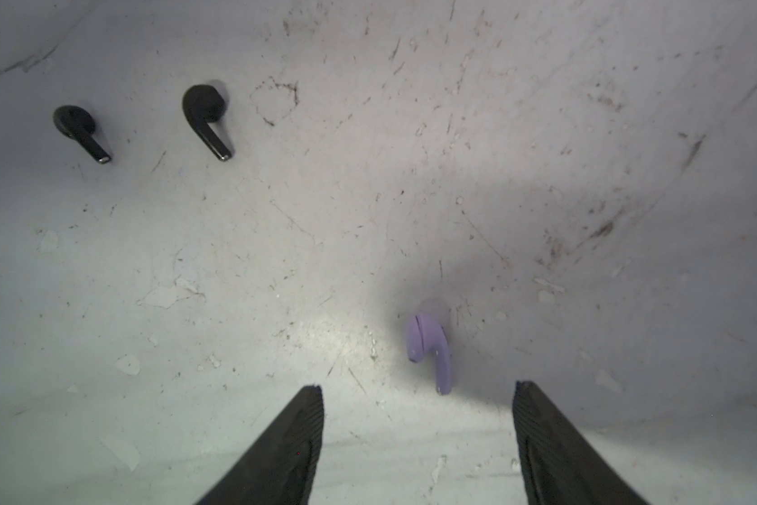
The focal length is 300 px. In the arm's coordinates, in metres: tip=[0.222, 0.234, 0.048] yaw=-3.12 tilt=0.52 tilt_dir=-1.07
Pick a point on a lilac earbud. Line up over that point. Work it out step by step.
Lilac earbud: pixel (427, 340)
Going straight down, the gripper lands at: (431, 356)
Error right in the picture ~ -0.001 m
Error up in the picture ~ 0.007 m
Picture right, in the arm's axes = (cos(yaw), sin(yaw)) = (cos(-3.12), sin(-3.12)) = (-1.000, -0.022)
Picture up, in the arm's axes = (-sin(yaw), cos(yaw)) = (0.022, -1.000)
Move = error right * picture right + error up * picture up = -0.001 * (-1.000, -0.022) + 0.007 * (0.022, -1.000) = (0.001, -0.007) m
Goal = tip + move = (0.222, 0.234) + (0.001, -0.007) = (0.223, 0.227) m
Length of the move = sqrt(0.001**2 + (-0.007)**2) = 0.007 m
Lined up before the move (within 0.02 m)? 0.007 < 0.02, so yes
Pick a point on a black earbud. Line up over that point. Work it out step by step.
Black earbud: pixel (72, 119)
Going straight down, the gripper lands at: (431, 356)
Error right in the picture ~ -0.183 m
Error up in the picture ~ 0.100 m
Picture right, in the arm's axes = (cos(yaw), sin(yaw)) = (cos(-3.12), sin(-3.12)) = (-1.000, -0.022)
Picture up, in the arm's axes = (-sin(yaw), cos(yaw)) = (0.022, -1.000)
Move = error right * picture right + error up * picture up = -0.183 * (-1.000, -0.022) + 0.100 * (0.022, -1.000) = (0.185, -0.096) m
Goal = tip + move = (0.222, 0.234) + (0.185, -0.096) = (0.407, 0.138) m
Length of the move = sqrt(0.185**2 + (-0.096)**2) = 0.208 m
Lined up before the move (within 0.02 m)? 0.208 >= 0.02, so no
